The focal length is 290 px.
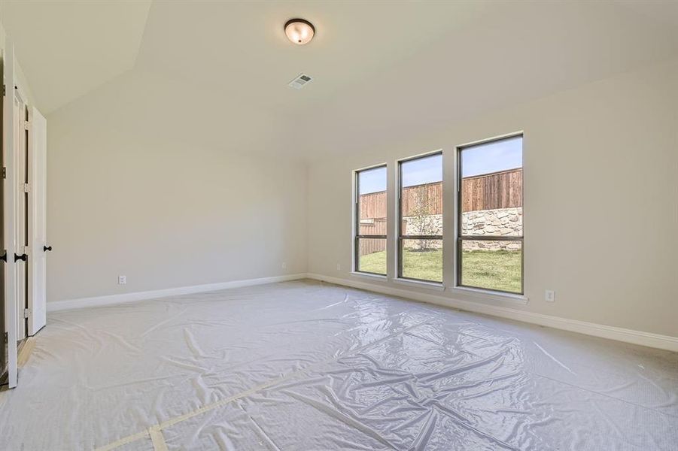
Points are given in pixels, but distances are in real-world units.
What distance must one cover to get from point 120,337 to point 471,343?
3465mm

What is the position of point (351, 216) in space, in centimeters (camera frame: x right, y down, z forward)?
(25, -17, 570)

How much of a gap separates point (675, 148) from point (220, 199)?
5.84 metres

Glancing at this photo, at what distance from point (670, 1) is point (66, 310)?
267 inches

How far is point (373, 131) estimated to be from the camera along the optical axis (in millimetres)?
4820

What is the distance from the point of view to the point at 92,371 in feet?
7.34

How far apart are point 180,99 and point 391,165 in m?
3.32

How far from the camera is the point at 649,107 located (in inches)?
108

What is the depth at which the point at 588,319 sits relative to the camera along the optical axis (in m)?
3.06

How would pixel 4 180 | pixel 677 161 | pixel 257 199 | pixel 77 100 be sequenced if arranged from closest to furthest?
1. pixel 4 180
2. pixel 677 161
3. pixel 77 100
4. pixel 257 199

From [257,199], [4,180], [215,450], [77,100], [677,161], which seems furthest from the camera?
[257,199]

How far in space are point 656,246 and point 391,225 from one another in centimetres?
311

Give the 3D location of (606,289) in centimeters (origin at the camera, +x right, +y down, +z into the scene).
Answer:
(270, 64, 295)

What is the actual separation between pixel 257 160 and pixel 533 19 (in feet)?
15.4

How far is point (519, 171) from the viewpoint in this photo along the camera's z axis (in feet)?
11.9

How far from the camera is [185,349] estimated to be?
2.64 metres

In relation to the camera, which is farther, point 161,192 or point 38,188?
point 161,192

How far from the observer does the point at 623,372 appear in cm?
221

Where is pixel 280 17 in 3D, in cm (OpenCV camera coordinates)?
(-57, -201, 282)

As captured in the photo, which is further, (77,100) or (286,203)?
(286,203)

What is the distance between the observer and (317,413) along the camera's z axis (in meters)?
1.74

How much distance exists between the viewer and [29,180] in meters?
2.85

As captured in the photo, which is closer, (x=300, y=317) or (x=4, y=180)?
(x=4, y=180)
